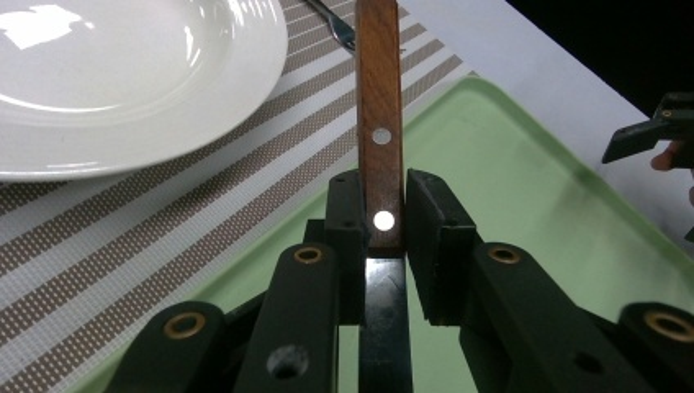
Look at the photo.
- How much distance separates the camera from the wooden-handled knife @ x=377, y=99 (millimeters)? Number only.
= 103
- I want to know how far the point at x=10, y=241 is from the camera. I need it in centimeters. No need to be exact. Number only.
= 14
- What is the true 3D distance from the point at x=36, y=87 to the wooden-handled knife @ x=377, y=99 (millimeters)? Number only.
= 168
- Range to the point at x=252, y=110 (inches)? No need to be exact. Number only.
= 7
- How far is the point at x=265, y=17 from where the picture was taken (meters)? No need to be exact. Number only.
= 0.21
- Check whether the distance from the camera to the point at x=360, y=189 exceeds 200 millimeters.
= no
